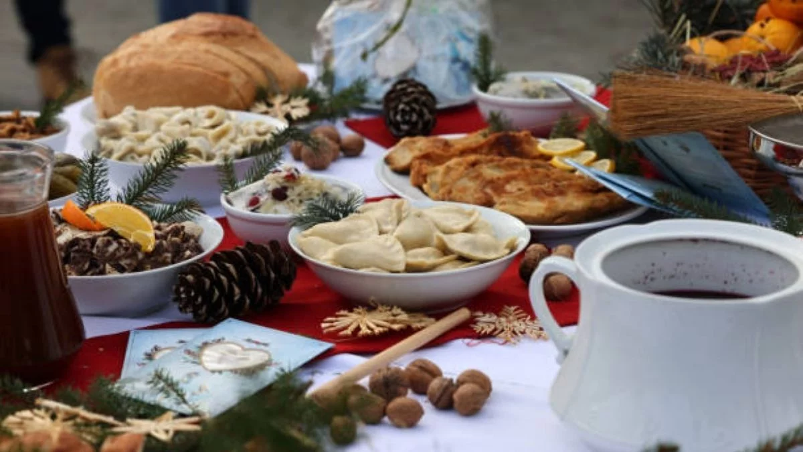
The bowl of pasta at 412,252 length?
A. 0.32 metres B. 0.23 metres
=> B
What's the depth of the white serving plate at 542,230 in this frame?
A. 1.31 metres B. 1.88 metres
=> B
What would the white serving plate at 542,230 measure tip to tip?
A. 0.53 metres B. 0.30 metres
=> B
Quick question, how long is the fried fish fillet at 521,189?
A. 0.73 metres B. 0.23 metres C. 0.41 metres D. 0.13 metres
=> B
How far off is the fried fish fillet at 521,189 from whoever took this picture?
A. 1.94 metres B. 0.87 metres C. 1.30 metres D. 2.89 metres
=> A
Looking at this photo, is the loaf of bread at 193,66 or the bowl of pasta at 412,252 farther from where the picture was taken?
A. the loaf of bread B. the bowl of pasta
=> A
